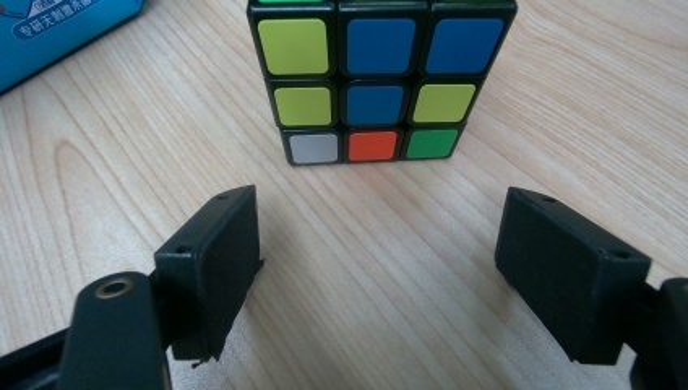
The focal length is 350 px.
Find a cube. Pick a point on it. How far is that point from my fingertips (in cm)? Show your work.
Where the fingertips would meet: at (371, 221), depth ≈ 11.2 cm
Cube: at (382, 78), depth ≈ 8.6 cm
Ahead = object depth - fingertip depth = 8.6 - 11.2 = -2.6 cm
Right of the fingertips ≈ 0.1 cm
Down from the fingertips ≈ -3.7 cm
Distance = √(ahead² + right² + down²) = √((-2.6)² + 0.1² + (-3.7)²) = 4.5 cm
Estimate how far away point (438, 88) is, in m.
0.089
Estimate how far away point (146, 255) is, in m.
0.104
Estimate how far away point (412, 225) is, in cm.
10.9
